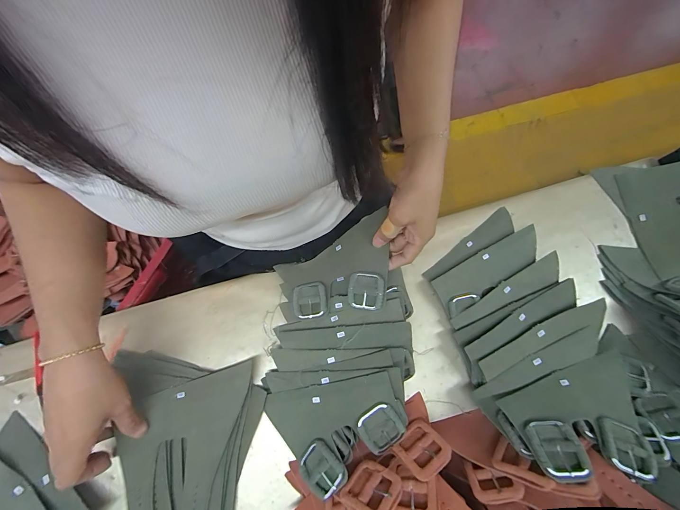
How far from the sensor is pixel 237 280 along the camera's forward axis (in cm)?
40.2

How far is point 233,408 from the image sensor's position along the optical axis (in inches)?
13.45

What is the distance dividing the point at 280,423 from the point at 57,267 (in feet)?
0.936

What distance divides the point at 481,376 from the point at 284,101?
1.148 feet

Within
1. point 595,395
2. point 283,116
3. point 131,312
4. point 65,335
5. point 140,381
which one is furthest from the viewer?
point 131,312

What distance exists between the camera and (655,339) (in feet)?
1.205

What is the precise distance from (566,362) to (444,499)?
204 mm

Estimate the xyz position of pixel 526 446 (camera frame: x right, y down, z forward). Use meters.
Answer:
(0.180, 0.185, 0.277)

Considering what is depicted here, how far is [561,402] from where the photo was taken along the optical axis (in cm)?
31.0

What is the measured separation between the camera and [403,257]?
353 millimetres

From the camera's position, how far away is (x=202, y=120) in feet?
0.563

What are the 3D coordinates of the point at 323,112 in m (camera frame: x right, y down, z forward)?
(-0.010, -0.090, 0.181)

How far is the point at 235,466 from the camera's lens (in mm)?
329

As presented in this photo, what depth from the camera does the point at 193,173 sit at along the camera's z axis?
18.7cm

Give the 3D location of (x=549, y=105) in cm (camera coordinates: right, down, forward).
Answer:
(104.9, -74.6, 143.6)

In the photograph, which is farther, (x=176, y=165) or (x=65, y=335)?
(x=65, y=335)

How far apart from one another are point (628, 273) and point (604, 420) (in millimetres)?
216

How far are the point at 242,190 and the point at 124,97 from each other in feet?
0.256

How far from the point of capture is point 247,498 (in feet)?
1.071

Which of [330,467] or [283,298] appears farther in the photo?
[283,298]

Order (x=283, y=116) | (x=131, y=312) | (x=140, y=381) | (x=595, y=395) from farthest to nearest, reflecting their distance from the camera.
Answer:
1. (x=131, y=312)
2. (x=140, y=381)
3. (x=595, y=395)
4. (x=283, y=116)

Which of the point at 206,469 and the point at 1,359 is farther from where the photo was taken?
the point at 1,359

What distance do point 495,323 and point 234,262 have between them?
349 mm
